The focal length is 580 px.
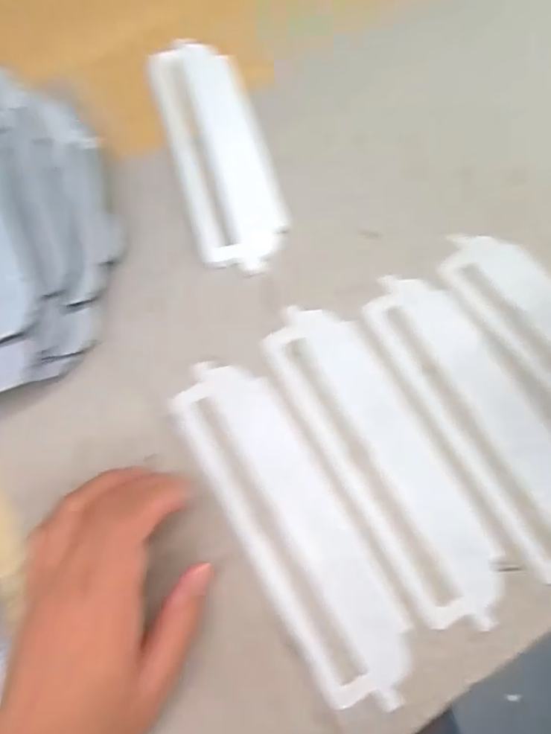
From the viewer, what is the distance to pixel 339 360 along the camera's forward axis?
0.330 m

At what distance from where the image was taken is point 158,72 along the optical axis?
1.308 feet

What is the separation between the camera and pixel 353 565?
296 mm

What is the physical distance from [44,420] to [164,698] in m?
0.158

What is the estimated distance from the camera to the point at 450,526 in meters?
0.300

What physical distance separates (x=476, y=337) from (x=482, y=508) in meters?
0.097

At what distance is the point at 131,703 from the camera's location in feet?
0.785

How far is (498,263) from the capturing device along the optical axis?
1.148 ft

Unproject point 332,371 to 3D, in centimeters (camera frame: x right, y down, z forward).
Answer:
(3.2, 0.2, 32.8)

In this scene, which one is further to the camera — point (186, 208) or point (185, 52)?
point (185, 52)

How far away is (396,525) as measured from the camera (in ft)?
0.984

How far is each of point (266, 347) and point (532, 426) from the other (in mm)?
156

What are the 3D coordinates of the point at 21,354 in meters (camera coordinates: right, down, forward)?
(-0.131, -0.006, 0.297)

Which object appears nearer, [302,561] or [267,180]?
[302,561]

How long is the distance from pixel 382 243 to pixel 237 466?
16.6 cm

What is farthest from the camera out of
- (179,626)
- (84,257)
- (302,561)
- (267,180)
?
(267,180)

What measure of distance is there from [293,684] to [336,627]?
1.29 inches

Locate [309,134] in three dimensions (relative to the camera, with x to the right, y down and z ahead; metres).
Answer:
(0.023, -0.158, 0.391)

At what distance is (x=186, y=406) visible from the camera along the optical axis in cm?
32.0

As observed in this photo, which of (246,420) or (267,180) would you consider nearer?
(246,420)

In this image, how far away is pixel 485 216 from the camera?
1.187 ft

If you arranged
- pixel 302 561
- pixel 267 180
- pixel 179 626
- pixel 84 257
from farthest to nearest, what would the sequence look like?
pixel 267 180 → pixel 84 257 → pixel 302 561 → pixel 179 626

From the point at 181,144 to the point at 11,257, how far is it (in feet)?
0.475
